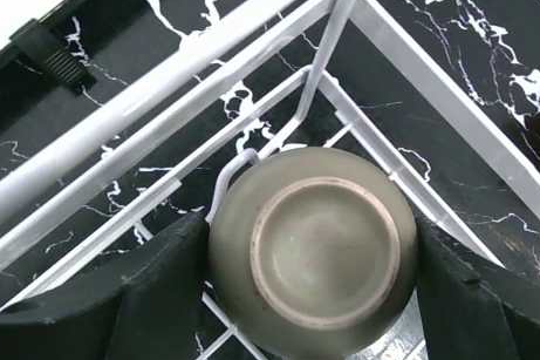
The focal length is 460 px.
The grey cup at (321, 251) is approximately 2.2 in in width.
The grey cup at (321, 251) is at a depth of 4.6 in.
